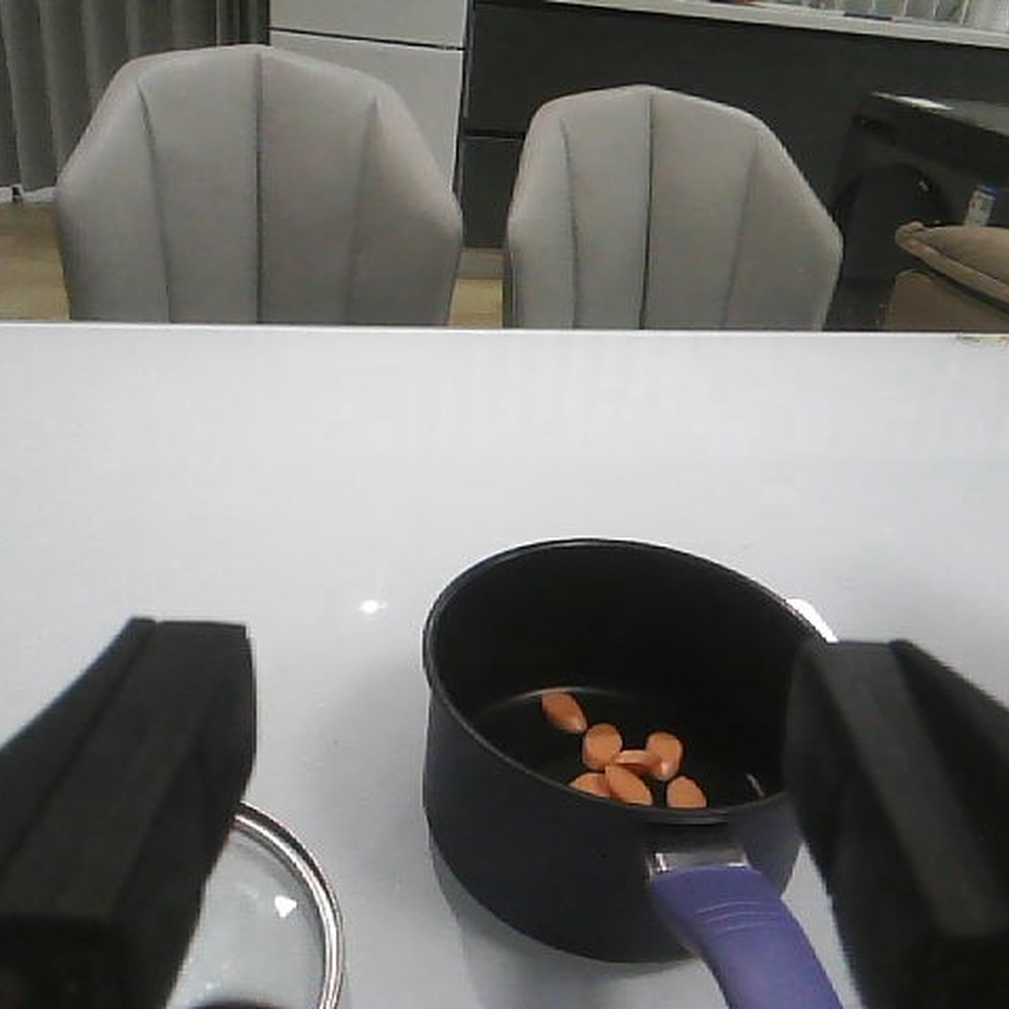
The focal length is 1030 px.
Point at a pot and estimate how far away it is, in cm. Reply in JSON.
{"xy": [663, 640], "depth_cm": 47.8}
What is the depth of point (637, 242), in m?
1.439
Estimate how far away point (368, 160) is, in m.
1.308
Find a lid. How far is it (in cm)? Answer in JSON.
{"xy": [265, 944], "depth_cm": 37.8}
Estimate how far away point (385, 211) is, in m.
1.304
